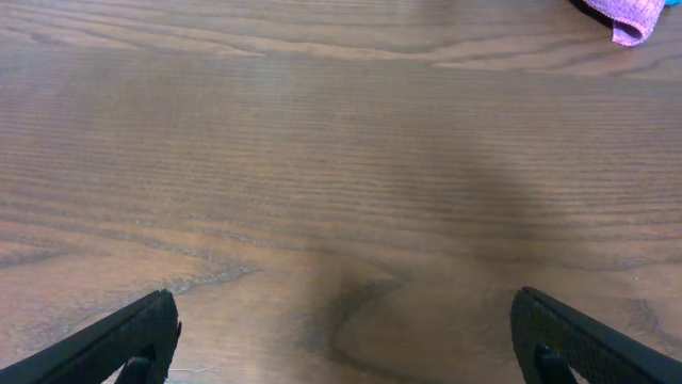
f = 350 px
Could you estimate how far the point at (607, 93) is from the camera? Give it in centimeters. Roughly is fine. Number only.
27

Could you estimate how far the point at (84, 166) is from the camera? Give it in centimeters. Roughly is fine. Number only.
23

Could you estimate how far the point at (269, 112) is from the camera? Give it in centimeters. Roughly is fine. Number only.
26

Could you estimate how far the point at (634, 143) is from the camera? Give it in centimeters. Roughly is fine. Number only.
24

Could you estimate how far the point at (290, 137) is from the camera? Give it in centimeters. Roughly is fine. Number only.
24

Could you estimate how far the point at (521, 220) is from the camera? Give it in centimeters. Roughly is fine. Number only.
21

